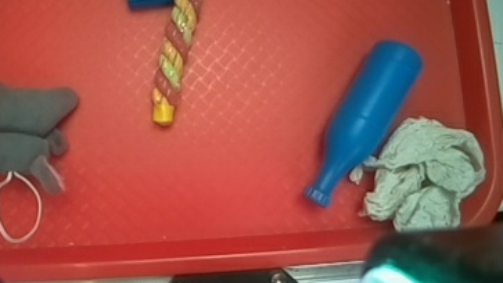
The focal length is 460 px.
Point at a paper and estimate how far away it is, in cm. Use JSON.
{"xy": [424, 171], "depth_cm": 26.9}
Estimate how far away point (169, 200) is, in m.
0.29
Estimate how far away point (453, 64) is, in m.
0.30
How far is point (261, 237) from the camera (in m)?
0.29
